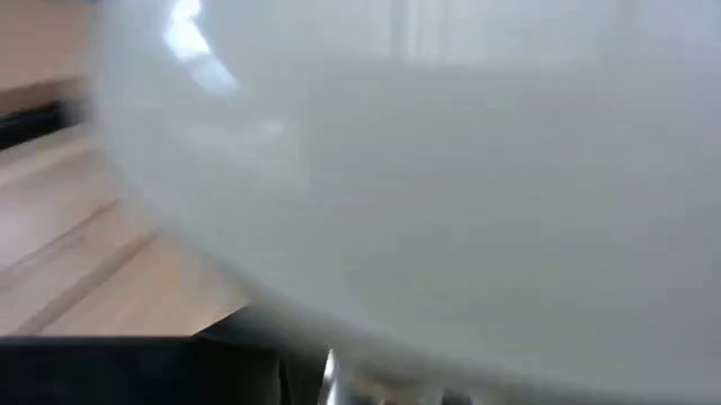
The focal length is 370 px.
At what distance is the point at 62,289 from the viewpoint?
212mm

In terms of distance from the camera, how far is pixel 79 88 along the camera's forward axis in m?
0.471

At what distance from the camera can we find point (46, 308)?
19.9 centimetres

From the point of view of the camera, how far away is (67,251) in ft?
0.782

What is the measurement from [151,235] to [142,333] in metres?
0.090

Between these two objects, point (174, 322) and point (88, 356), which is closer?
point (88, 356)

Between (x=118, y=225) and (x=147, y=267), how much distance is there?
0.185 feet

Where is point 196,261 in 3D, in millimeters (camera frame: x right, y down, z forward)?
(-114, 38, 248)

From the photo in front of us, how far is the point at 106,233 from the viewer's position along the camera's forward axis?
0.259m

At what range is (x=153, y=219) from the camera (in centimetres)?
27.8

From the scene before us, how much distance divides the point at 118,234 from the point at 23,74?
0.356 meters

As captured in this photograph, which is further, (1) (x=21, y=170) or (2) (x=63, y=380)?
(1) (x=21, y=170)

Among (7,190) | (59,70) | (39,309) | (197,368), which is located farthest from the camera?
(59,70)

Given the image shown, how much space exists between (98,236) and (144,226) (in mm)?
29

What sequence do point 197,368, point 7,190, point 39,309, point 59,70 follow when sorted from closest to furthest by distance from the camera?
point 197,368 < point 39,309 < point 7,190 < point 59,70

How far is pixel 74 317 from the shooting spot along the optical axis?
0.197 m

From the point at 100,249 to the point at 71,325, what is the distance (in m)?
0.065

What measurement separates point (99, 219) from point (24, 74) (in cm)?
33.1

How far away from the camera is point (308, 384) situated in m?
0.074

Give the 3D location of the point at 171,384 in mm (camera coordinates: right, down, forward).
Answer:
(-20, 18, 37)

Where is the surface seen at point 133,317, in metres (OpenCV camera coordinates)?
(-0.129, 0.063, 0.202)

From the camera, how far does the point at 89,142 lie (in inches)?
14.59

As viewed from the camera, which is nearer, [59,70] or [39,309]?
[39,309]
